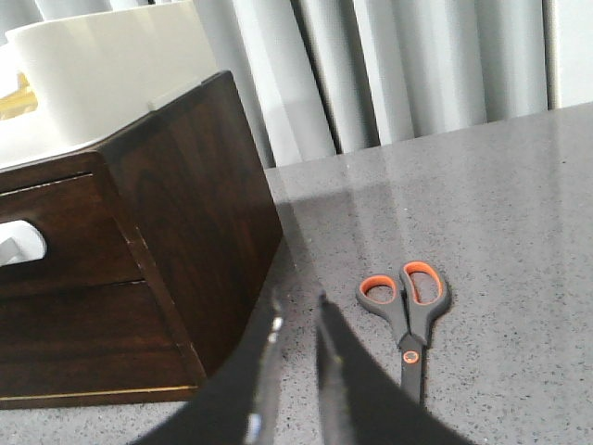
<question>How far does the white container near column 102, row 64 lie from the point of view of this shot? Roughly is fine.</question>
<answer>0.30 metres</answer>
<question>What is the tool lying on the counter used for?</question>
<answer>Cutting things like paper</answer>
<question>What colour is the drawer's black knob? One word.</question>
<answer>White</answer>
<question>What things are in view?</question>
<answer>A pair of scissors, a dark wooden drawer unit with a white bin on top, and a pale curtain behind a speckled countertop.</answer>
